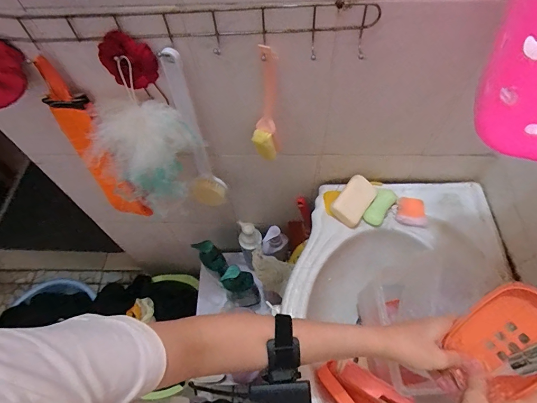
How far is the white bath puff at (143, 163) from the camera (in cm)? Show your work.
Opposite edges: (156, 101), (156, 213)
Actual size ≈ 18.3 cm
Apparent size = 213 − 101 = 112 px
Focal length ≈ 340 px
Depth = focal length × actual size / apparent size = 340 × 18.3 / 112 = 55.6 cm
